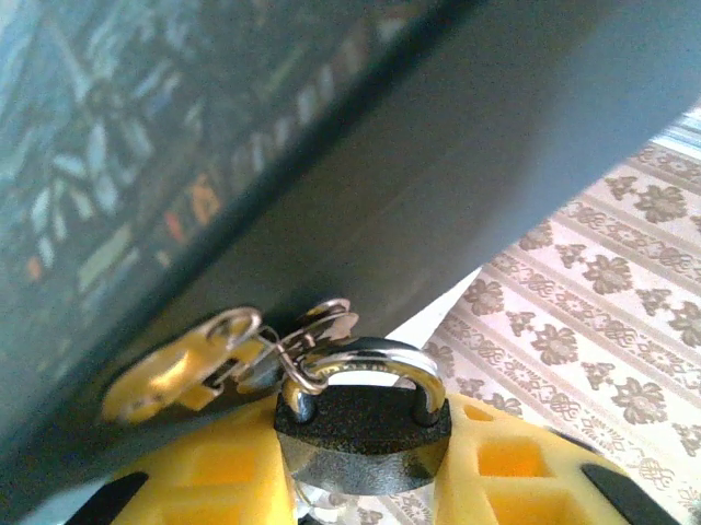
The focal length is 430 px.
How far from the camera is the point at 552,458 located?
6.4 centimetres

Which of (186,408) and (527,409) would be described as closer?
(186,408)

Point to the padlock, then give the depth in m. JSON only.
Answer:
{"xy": [360, 421], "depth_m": 0.073}

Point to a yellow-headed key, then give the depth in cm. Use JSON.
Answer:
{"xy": [163, 377], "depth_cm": 5.6}

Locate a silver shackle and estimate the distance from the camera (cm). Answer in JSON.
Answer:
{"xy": [372, 361], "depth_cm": 6.8}

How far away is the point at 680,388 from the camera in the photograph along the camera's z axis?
1.972 feet

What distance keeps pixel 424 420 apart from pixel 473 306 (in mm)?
705

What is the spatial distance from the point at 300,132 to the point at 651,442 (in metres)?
0.749

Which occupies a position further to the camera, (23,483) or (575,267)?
(575,267)

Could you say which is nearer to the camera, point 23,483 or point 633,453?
point 23,483

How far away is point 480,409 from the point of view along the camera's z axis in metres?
0.081

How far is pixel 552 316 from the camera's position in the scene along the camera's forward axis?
69.5cm

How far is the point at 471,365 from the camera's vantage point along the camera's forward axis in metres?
0.724

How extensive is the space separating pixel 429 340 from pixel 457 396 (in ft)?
2.282

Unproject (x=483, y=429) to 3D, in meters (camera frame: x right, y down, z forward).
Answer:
(0.023, 0.029, 0.074)

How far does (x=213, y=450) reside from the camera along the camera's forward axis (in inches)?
2.79

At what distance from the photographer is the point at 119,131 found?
0.044 m

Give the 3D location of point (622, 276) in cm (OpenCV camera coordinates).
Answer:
(42.6, 2.1, 67.1)

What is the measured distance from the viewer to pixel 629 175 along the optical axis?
0.709 meters

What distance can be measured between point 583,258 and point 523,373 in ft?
0.704
